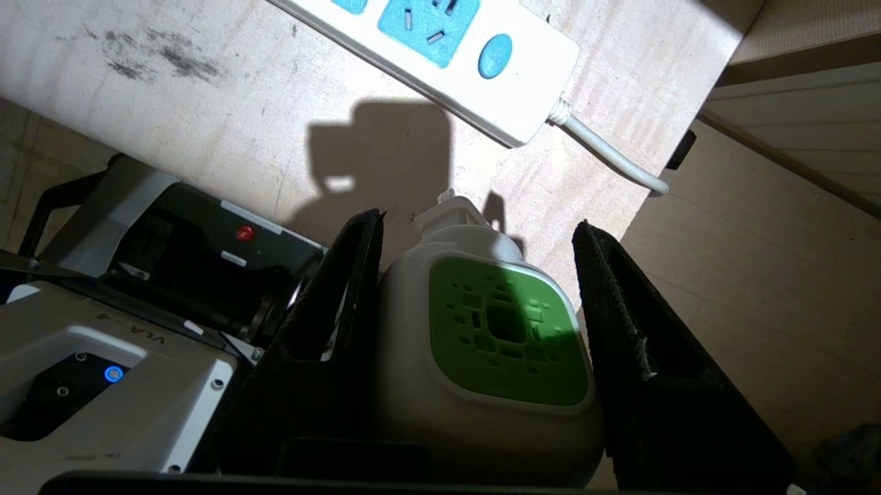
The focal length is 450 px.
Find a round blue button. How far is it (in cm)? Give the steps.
Position in the image: (500, 45)
Endpoints: (484, 77), (506, 34)
Apparent span = √((506 − 484)² + (77 − 34)²) = 48 px
Real span ≈ 2.1 cm
Distance from the camera = focal length × real span / apparent span = 450 × 2.1 / 48 = 19.7 cm
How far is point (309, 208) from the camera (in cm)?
23.5
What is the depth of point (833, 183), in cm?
110.6
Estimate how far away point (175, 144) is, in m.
0.220
